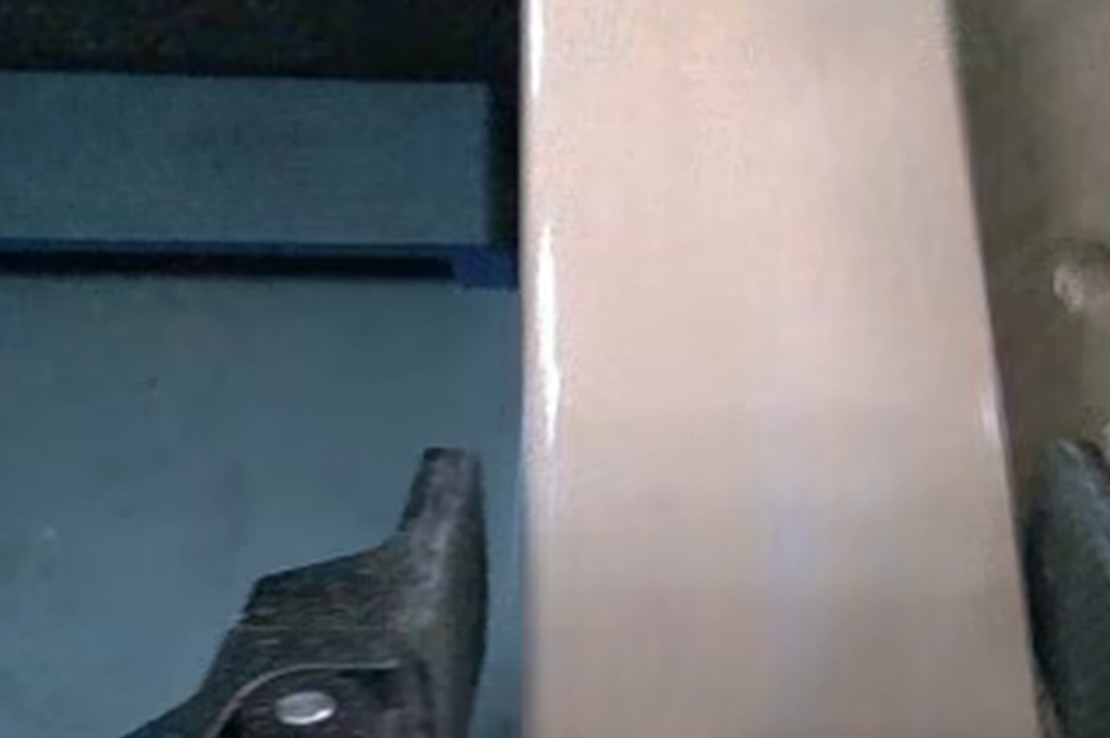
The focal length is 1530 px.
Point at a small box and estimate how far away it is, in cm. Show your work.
Position in the image: (754, 327)
Edges: (523, 402), (999, 402)
Size in pixels = 999 - 523 = 476 px
True size ~ 4.7 cm
Depth = focal length * true size / size in pixels = 1530 * 4.7 / 476 = 15.1 cm
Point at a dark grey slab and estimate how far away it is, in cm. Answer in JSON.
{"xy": [89, 529], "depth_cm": 33.7}
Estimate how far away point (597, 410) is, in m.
0.144
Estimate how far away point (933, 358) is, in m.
0.152
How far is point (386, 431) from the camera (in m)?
0.350
